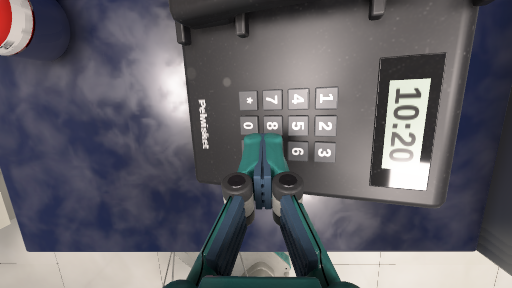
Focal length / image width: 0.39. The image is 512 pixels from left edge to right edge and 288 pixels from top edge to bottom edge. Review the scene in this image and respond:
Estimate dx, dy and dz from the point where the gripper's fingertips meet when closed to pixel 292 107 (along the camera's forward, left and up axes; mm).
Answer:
(24, -23, 38)

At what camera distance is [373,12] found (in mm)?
126

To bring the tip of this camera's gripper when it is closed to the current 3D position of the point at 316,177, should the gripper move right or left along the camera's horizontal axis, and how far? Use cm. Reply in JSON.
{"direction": "right", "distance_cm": 4.4}

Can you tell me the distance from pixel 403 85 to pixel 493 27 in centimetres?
13.8

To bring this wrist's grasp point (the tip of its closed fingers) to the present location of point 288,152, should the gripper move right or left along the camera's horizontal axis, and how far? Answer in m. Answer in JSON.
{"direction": "right", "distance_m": 0.021}

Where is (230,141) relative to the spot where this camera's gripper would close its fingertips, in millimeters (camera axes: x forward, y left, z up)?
(52, 27, 12)

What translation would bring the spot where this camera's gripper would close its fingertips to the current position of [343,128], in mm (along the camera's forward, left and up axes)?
(19, -59, 21)

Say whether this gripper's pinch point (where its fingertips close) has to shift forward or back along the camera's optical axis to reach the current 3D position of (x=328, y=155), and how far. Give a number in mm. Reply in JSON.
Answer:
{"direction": "forward", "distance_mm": 23}

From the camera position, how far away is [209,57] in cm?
17.7

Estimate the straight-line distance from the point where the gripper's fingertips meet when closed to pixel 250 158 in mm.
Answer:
21

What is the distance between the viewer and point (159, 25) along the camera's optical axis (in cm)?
19.8

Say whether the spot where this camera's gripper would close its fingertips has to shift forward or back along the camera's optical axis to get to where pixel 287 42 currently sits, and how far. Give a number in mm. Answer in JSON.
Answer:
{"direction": "forward", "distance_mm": 19}

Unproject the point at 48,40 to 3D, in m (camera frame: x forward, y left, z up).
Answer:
(0.184, 0.180, 0.090)

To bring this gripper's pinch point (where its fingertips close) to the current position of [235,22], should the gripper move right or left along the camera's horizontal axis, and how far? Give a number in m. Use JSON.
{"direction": "left", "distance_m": 0.019}

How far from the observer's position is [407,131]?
142mm

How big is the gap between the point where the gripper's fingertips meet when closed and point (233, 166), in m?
0.06

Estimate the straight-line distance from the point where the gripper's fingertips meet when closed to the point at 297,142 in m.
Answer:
0.04

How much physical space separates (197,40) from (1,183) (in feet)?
5.45

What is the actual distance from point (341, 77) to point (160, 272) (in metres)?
1.56

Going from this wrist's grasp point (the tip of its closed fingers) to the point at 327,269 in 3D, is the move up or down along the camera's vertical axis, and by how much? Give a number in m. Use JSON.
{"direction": "down", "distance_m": 0.033}
